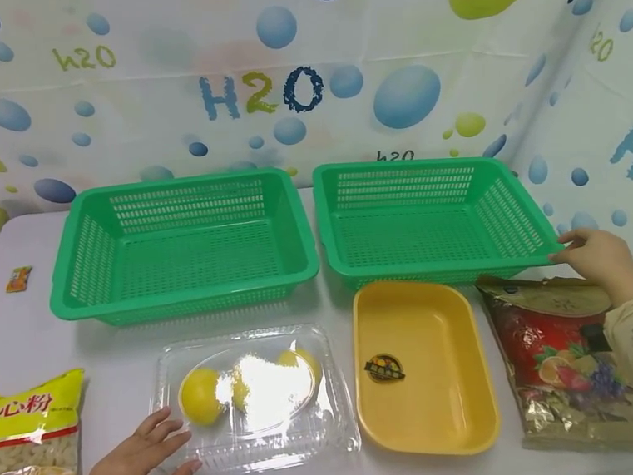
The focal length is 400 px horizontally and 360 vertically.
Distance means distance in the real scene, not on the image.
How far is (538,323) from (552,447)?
169 mm

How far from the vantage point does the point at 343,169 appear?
2.282 feet

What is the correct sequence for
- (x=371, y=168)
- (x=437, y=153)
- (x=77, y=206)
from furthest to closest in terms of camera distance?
(x=437, y=153) > (x=371, y=168) > (x=77, y=206)

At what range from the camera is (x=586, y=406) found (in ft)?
1.63

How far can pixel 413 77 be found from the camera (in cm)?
68.2

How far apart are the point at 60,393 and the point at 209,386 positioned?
18.0 centimetres

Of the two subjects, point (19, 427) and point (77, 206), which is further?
point (77, 206)

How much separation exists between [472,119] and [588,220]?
0.930ft

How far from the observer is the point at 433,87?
2.315 ft

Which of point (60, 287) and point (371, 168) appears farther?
point (371, 168)

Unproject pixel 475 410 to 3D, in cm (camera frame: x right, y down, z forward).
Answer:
(20.4, 24.6, 51.3)

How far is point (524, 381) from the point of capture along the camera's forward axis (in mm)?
529

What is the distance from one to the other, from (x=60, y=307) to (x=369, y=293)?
41.5cm

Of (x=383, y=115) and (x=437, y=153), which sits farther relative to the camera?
(x=437, y=153)

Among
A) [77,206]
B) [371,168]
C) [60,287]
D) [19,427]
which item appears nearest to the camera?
[19,427]

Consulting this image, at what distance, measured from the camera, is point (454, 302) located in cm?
61.0

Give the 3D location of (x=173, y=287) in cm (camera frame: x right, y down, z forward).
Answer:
(-22.6, 8.7, 62.1)

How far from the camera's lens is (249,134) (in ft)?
2.35

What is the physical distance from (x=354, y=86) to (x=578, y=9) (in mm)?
354

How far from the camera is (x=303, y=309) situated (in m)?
0.62

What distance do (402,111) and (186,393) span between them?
615 millimetres

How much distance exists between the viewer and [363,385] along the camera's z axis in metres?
0.54

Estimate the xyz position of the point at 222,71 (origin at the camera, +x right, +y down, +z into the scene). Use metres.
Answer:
(-0.144, -0.281, 0.610)
